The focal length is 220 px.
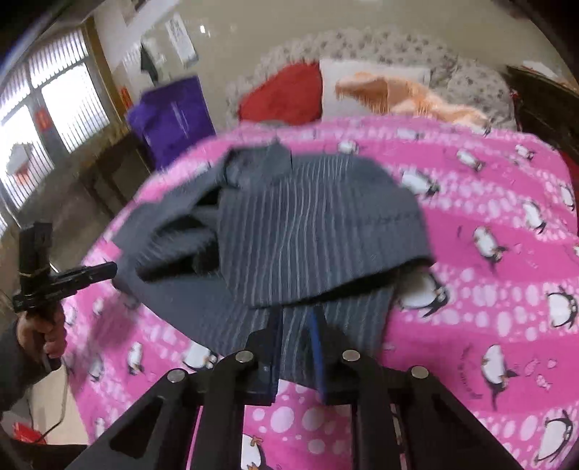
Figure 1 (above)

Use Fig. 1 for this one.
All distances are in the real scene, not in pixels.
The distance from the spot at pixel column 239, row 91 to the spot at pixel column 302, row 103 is 44cm.
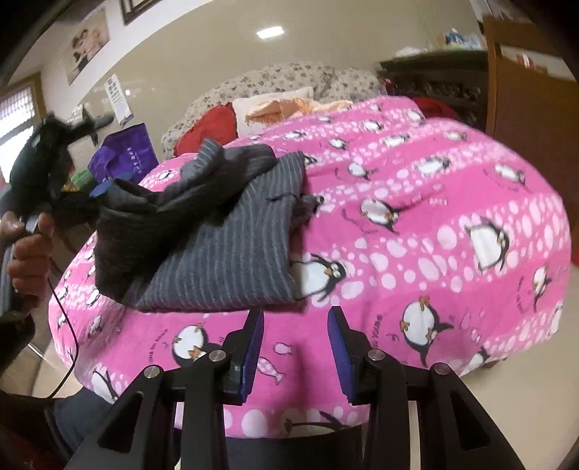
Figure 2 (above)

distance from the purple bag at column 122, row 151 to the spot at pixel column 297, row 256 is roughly 99cm
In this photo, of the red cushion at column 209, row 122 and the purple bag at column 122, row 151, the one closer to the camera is the purple bag.
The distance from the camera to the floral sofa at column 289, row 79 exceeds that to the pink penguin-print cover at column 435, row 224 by 69cm.
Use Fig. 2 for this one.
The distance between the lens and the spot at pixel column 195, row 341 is 16cm.
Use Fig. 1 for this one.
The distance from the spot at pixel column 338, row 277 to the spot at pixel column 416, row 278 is 10cm.
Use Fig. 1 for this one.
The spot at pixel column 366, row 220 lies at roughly 15cm from the camera.
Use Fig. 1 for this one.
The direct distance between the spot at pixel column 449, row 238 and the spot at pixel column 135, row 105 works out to 93cm.
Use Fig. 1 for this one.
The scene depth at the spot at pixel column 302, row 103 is 68cm.
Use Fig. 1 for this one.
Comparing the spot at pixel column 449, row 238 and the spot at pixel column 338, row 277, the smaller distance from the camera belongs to the spot at pixel column 338, row 277.
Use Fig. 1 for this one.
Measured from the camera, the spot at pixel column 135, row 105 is 50cm away.
